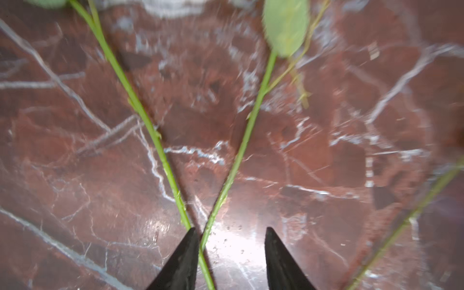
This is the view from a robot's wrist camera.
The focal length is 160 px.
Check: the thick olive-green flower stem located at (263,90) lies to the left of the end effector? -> No.
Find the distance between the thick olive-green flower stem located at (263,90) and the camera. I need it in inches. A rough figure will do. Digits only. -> 5
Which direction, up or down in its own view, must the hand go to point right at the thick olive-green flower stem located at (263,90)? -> up
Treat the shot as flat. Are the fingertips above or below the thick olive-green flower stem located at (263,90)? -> Below.
